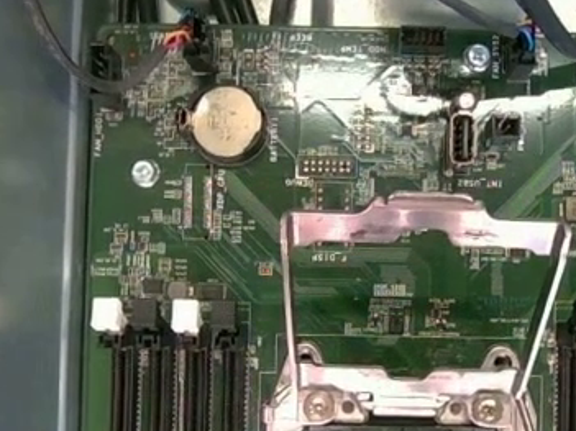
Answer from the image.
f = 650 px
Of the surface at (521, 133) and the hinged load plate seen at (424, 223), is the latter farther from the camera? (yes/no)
no
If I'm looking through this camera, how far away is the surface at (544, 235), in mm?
Around 133 millimeters.
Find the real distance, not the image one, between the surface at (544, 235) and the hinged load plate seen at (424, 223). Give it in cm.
They're about 2.7 centimeters apart.
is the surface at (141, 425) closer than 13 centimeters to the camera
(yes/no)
no
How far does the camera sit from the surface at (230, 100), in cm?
18.9 centimeters from the camera.
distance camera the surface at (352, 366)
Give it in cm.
17.9 centimeters, roughly.
